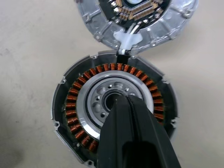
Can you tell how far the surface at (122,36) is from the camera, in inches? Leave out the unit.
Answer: 4.6
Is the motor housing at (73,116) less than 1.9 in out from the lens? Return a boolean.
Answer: False
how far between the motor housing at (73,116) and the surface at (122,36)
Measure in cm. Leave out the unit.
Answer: 7.6
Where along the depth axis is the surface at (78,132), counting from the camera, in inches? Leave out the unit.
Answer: 3.9
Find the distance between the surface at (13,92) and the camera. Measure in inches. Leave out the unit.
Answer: 5.3
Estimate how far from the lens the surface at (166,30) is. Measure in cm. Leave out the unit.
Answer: 11.2
